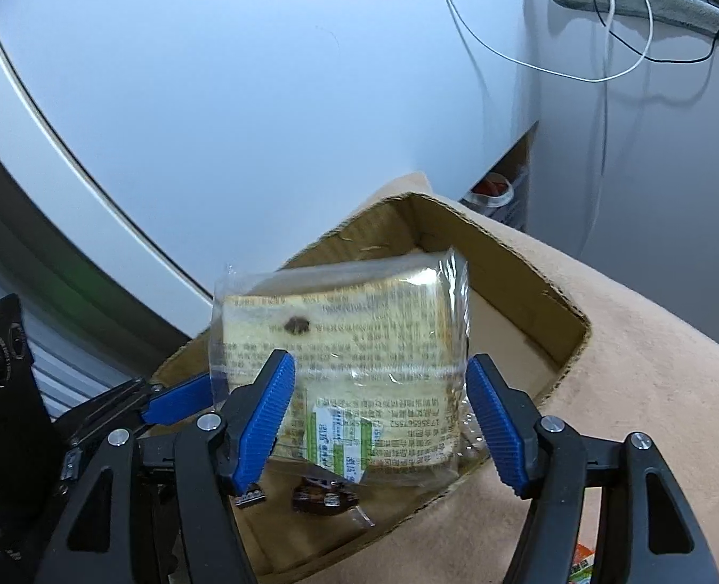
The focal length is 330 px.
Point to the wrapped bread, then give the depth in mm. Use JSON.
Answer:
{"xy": [344, 358], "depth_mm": 115}

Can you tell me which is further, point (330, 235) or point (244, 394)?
point (330, 235)

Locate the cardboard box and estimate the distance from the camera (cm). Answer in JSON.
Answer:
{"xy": [535, 278], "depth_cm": 16.0}

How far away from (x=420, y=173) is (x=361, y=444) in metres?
0.316

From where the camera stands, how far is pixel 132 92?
15.0cm

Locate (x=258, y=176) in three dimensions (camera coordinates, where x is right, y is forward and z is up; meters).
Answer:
(-0.085, 0.253, 0.095)

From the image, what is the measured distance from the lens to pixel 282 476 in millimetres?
198

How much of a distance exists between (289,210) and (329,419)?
221 millimetres

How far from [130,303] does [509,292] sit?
417 millimetres

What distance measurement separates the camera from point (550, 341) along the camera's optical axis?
17.5cm

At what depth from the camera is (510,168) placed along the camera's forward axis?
61.8 centimetres

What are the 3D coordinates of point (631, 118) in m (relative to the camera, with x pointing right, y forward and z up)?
(0.446, 0.342, 0.282)

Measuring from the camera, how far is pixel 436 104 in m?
0.335

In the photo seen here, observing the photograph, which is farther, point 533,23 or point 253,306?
point 533,23

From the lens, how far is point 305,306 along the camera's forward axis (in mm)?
127

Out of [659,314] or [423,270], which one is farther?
[659,314]

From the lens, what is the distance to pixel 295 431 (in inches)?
4.78

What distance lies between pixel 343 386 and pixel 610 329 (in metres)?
0.189

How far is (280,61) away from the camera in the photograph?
0.675 ft
